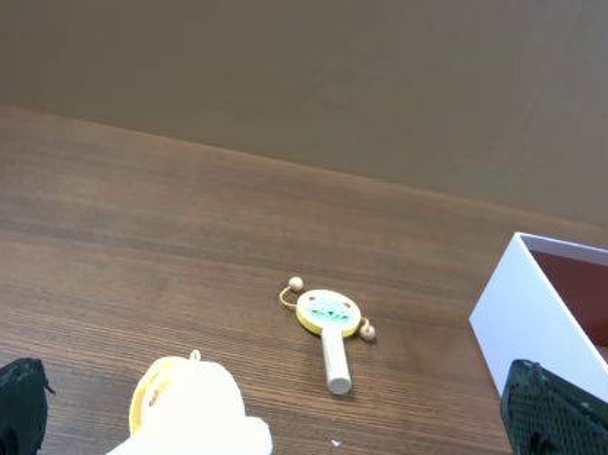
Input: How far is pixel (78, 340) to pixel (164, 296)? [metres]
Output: Straight line: 0.071 m.
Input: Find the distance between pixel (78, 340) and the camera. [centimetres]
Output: Depth: 30.2 cm.
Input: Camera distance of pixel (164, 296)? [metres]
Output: I'd estimate 0.355 m.
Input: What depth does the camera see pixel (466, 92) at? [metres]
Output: It's roughly 0.571 m from the lens.
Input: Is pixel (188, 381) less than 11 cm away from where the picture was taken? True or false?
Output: False.
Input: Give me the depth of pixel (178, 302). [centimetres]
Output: I'd estimate 35.4 cm.
